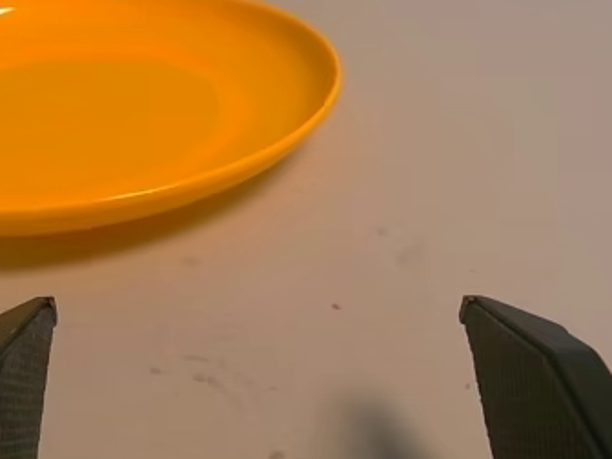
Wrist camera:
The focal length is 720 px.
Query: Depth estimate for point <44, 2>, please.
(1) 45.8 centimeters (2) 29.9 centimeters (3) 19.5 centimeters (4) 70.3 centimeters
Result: 2
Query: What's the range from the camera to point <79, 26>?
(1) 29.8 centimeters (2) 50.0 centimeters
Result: 1
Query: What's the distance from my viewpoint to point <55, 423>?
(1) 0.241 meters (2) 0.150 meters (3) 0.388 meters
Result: 2
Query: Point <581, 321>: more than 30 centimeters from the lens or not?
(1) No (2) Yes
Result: 1
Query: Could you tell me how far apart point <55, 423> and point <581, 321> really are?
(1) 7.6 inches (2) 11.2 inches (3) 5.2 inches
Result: 3
